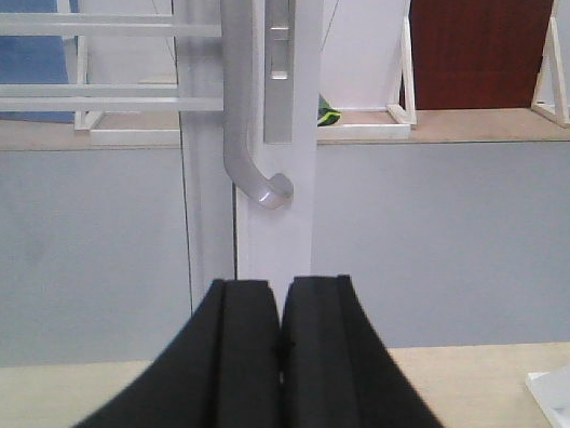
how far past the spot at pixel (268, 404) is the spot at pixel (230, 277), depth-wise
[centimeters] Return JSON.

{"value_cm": 47.9}

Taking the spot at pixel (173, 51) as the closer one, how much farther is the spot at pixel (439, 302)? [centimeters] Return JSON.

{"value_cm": 115.5}

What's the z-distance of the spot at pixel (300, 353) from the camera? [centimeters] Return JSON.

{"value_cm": 8.7}

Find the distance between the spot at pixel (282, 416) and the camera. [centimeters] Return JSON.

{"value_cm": 7.7}

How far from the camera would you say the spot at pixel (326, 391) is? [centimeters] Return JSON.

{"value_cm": 8.0}

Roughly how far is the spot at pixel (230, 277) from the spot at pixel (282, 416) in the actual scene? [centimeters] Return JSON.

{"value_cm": 48.6}

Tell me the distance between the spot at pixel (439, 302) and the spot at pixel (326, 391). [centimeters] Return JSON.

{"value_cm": 160.8}

